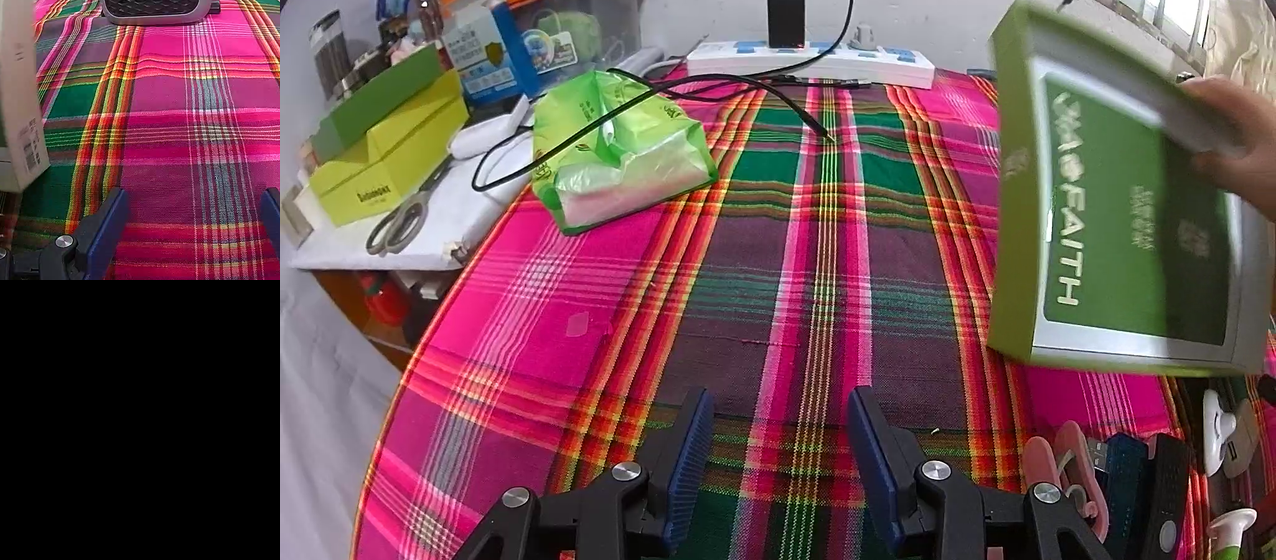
Operator: Which one is less deep in the scene, the spot at (272, 75) or the spot at (256, 15)? Answer in a sentence.
Robot: Of the spot at (272, 75) and the spot at (256, 15), the camera is closer to the spot at (272, 75).
Operator: How long would a straight line from the spot at (159, 227) to the spot at (59, 59) be, in cm? Answer in a sentence.
Robot: As the crow flies, the spot at (159, 227) to the spot at (59, 59) is 19 cm.
Operator: how far away is the spot at (256, 15) from the spot at (236, 242)
Measure in cm. Answer in a sentence.
Robot: Measured point to point, the spot at (236, 242) and the spot at (256, 15) are 25 cm apart.
Operator: Please tell me whether the spot at (266, 70) or the spot at (7, 209) is farther from the camera. Answer in a sentence.
Robot: Between the spot at (266, 70) and the spot at (7, 209), the object deeper in the scene is the spot at (266, 70).
Operator: depth of the spot at (159, 227)
Measure in cm. Answer in a sentence.
Robot: The spot at (159, 227) appears at a camera distance of 12 cm.
Operator: What's the camera depth reading for the spot at (59, 59), in cm? Answer in a sentence.
Robot: Seen from the camera, the spot at (59, 59) lies at a depth of 22 cm.
Operator: depth from camera for the spot at (236, 242)
Measure in cm. Answer in a sentence.
Robot: The depth of the spot at (236, 242) is 10 cm.
